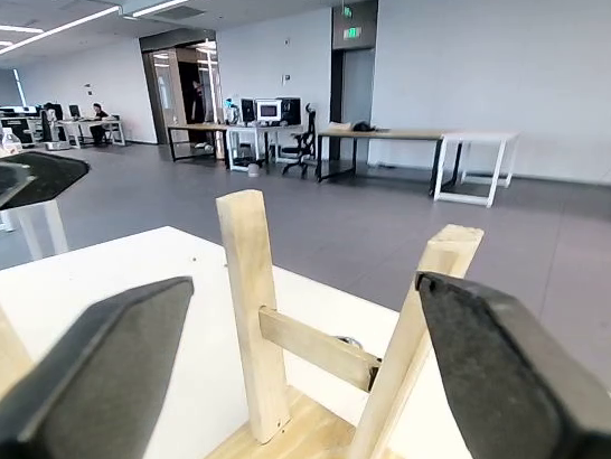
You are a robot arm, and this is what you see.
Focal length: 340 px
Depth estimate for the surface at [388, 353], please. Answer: 16.6cm.
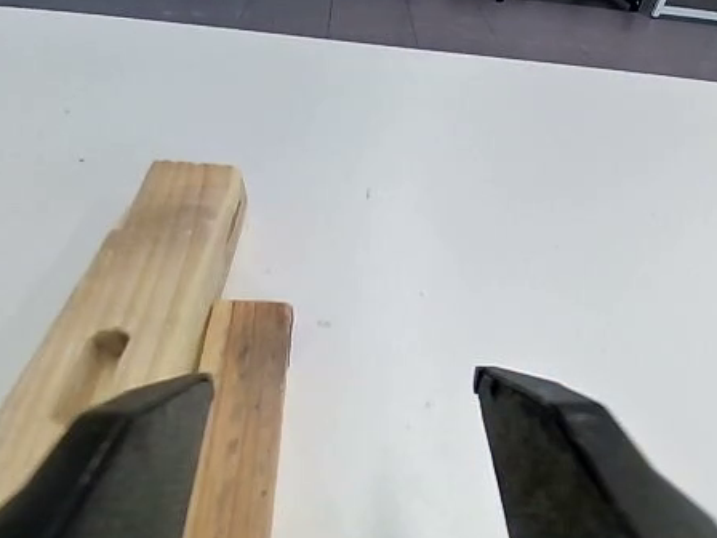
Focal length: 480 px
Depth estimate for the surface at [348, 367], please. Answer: 17.2cm.
